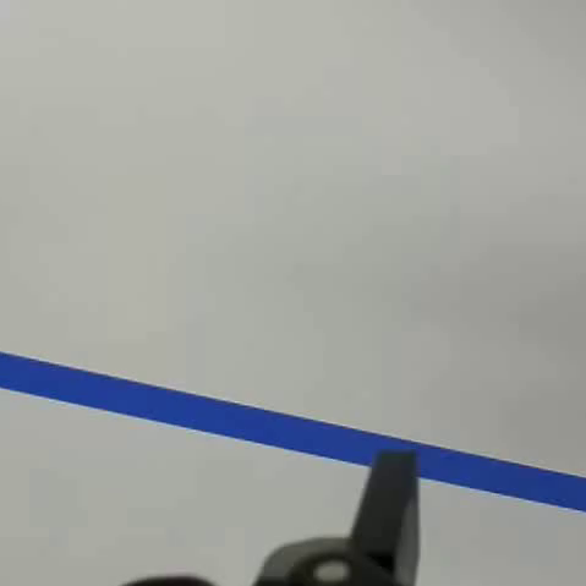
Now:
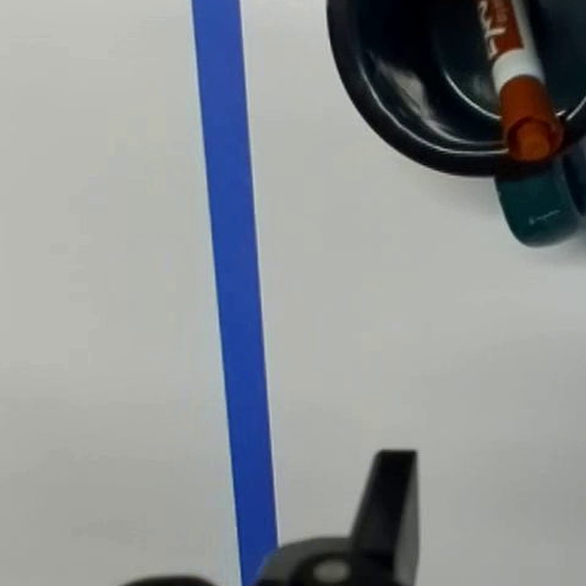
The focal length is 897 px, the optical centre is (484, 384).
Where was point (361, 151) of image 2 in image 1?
out of view
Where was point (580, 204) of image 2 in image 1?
out of view
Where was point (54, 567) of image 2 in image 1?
out of view
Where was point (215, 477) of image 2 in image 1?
out of view
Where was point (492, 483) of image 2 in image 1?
out of view
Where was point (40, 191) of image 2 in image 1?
out of view
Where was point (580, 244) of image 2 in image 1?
out of view
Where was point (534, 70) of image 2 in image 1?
out of view
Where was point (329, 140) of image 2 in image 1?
out of view
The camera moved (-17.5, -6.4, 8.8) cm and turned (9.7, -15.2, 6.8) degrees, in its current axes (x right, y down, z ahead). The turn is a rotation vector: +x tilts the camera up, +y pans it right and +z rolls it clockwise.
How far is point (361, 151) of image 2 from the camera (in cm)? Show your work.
In image 1: out of view, so can't triangulate
Depth by eye ≈ 40.1 cm
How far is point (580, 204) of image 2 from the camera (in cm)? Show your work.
In image 1: out of view, so can't triangulate
Depth by eye ≈ 35.0 cm
